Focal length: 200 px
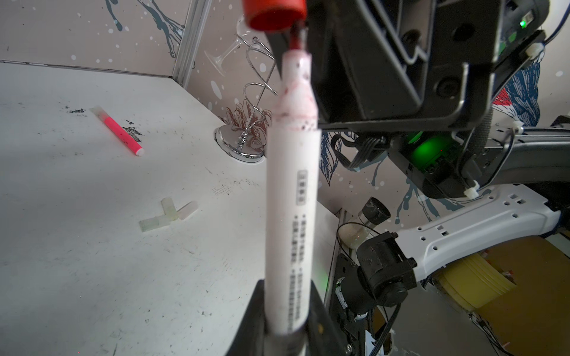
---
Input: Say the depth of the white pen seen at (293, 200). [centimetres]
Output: 5.4
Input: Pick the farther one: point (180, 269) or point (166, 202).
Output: point (166, 202)
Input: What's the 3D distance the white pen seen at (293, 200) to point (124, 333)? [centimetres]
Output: 26.9
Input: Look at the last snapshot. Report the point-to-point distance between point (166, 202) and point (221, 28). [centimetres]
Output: 56.1
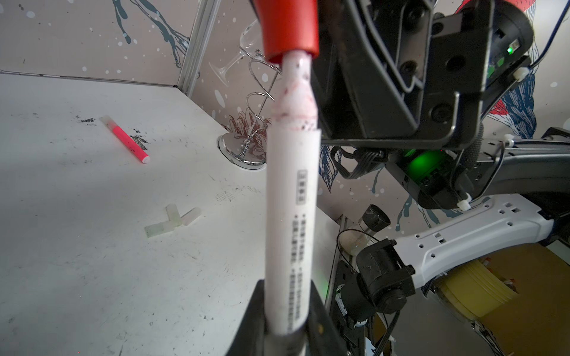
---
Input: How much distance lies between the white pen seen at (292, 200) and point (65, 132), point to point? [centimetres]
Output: 48.4
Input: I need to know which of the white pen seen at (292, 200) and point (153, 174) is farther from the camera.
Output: point (153, 174)
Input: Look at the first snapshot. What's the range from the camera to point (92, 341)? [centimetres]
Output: 19.1
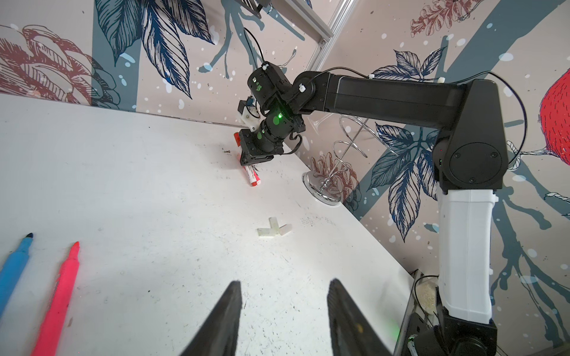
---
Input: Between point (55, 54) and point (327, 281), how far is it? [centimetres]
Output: 68.9
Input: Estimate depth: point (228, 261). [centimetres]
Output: 33.6
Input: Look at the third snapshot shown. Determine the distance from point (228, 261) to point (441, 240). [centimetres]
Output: 33.4
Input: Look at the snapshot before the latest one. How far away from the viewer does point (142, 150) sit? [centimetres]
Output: 38.7
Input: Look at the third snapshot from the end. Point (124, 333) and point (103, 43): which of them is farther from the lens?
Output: point (103, 43)
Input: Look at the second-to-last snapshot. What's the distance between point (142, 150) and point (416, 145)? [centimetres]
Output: 44.7
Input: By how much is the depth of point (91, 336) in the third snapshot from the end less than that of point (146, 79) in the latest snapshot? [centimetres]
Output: 32.4
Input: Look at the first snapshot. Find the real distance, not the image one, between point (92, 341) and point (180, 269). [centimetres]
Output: 9.7
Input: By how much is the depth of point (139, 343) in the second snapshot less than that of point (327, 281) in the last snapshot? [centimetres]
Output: 19.8
